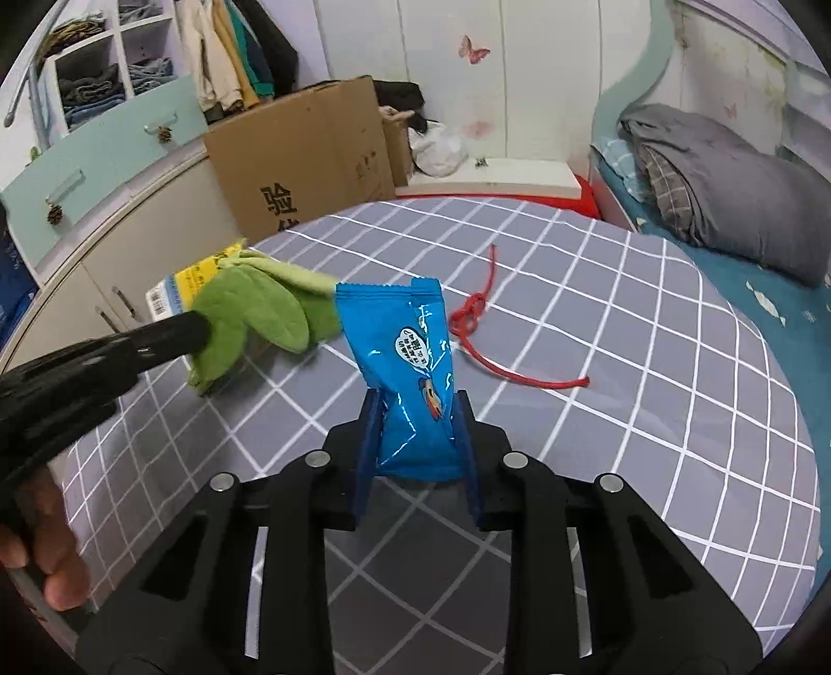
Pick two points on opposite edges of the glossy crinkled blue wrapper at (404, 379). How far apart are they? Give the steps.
Physical size ≈ 3.2 cm
Opposite edges: (368, 386), (452, 372)
Size in the image = √((452 − 368)² + (386 − 372)²) = 85 px
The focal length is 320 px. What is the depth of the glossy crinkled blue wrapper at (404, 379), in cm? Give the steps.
Depth = focal length × physical size ÷ size in the image = 320 × 3.2 ÷ 85 = 12.0 cm
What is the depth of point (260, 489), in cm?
6.7
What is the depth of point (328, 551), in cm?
10.2
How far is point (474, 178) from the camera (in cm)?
107.9
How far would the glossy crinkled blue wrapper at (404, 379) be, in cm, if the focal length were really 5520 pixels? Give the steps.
Depth = focal length × physical size ÷ size in the image = 5520 × 3.2 ÷ 85 = 207.8 cm
